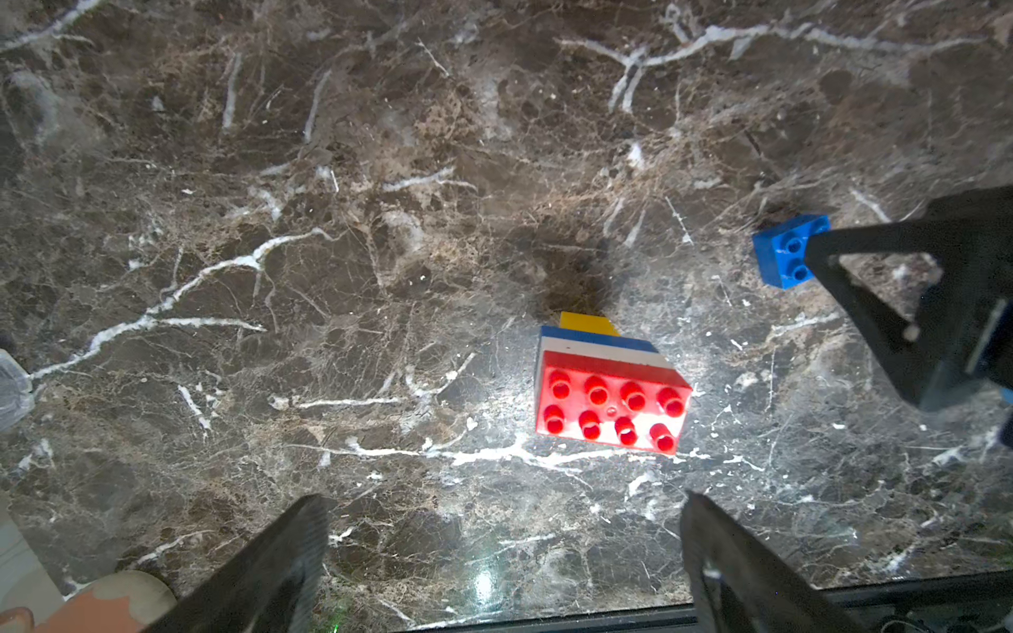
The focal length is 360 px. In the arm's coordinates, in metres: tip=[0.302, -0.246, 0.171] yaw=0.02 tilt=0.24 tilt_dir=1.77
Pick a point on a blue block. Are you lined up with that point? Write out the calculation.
Blue block: at (779, 245)
Where the gripper would land: (513, 339)
Offset right in the picture ≈ 0.156 m
Offset up in the picture ≈ 0.061 m
Picture right, in the arm's axes = (cos(yaw), sin(yaw)) = (cos(0.02), sin(0.02)) = (1.000, 0.020)
Picture up, in the arm's axes = (-sin(yaw), cos(yaw)) = (-0.020, 1.000)
Move = offset right × picture right + offset up × picture up = 0.156 × (1.000, 0.020) + 0.061 × (-0.020, 1.000) = (0.155, 0.064) m
New position = tip + move = (0.302, -0.246) + (0.155, 0.064) = (0.457, -0.182) m
Distance to move = √(0.155² + 0.064²) = 0.168 m
Lined up (within 0.02 m)? 0.168 ≥ 0.02, so no
